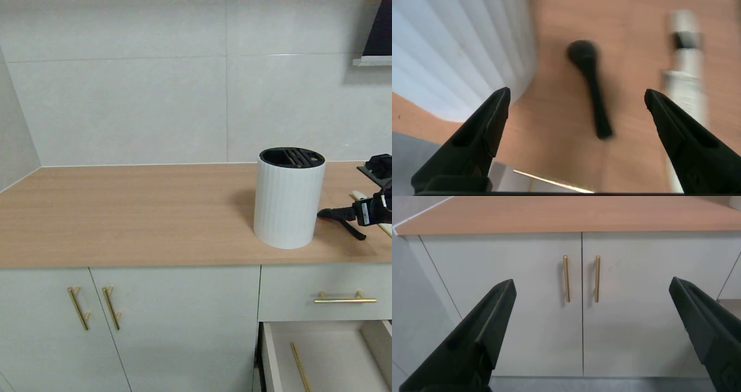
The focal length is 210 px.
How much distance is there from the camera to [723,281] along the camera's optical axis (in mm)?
546

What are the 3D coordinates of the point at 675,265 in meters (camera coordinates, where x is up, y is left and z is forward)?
(0.075, -0.281, 0.524)

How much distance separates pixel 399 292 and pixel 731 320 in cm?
65.6

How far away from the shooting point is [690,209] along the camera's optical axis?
1.759ft

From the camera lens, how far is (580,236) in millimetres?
491

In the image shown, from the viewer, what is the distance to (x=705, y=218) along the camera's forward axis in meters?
0.472

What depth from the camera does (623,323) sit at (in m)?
0.678

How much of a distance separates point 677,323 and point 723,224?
338 millimetres

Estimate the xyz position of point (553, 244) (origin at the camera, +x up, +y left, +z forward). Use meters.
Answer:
(0.120, 0.030, 0.512)

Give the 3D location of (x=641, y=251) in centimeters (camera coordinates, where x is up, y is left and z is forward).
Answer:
(10.6, -18.4, 50.5)

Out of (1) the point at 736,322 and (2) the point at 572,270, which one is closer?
(1) the point at 736,322

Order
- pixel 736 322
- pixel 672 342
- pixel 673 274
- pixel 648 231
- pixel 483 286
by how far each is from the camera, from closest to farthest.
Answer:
pixel 736 322, pixel 648 231, pixel 673 274, pixel 483 286, pixel 672 342

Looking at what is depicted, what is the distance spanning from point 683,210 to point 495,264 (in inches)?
20.06

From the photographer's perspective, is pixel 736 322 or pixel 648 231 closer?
pixel 736 322

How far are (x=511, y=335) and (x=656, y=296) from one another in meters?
0.499

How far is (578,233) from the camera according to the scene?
19.20 inches

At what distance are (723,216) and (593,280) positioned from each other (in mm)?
354

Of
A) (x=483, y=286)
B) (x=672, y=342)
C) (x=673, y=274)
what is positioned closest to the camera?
(x=673, y=274)

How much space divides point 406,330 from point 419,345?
63 mm

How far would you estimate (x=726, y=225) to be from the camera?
1.449 feet

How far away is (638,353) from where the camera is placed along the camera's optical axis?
0.776 m

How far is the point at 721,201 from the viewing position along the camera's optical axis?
1.898 ft

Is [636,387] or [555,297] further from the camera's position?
[636,387]
